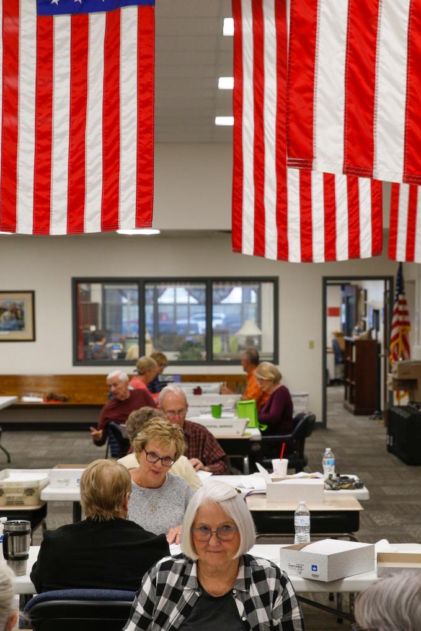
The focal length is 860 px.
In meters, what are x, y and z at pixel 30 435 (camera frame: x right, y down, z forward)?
(-2.93, 1.95, 13.88)

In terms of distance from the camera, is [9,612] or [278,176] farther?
[278,176]

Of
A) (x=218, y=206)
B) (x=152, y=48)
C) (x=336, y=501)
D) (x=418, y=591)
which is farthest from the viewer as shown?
(x=218, y=206)

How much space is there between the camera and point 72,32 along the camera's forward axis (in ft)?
14.1

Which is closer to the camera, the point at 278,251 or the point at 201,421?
the point at 278,251

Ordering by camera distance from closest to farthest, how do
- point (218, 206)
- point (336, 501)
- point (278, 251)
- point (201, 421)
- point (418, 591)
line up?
point (418, 591) < point (336, 501) < point (278, 251) < point (201, 421) < point (218, 206)

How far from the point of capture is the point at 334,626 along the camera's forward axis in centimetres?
512

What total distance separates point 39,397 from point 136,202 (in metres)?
10.6

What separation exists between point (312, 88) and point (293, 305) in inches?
433

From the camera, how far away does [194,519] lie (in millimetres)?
2875

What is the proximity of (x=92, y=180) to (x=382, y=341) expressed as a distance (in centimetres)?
1361

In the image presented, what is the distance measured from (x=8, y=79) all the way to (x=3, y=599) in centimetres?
316

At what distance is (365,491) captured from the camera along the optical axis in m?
5.30

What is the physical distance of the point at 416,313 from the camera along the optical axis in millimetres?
14861

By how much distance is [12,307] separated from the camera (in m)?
14.7

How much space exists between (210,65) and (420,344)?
25.1 ft

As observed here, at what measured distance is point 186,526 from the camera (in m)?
2.87

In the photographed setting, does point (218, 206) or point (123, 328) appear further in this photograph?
point (123, 328)

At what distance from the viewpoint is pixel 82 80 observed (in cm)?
430

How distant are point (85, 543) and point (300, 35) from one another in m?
2.25

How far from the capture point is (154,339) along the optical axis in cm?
1484

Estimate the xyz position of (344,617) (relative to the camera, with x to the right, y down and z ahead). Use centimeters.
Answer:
(71, 160, 447)

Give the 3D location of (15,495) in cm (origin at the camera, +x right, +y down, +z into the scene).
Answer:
(-119, 110, 522)
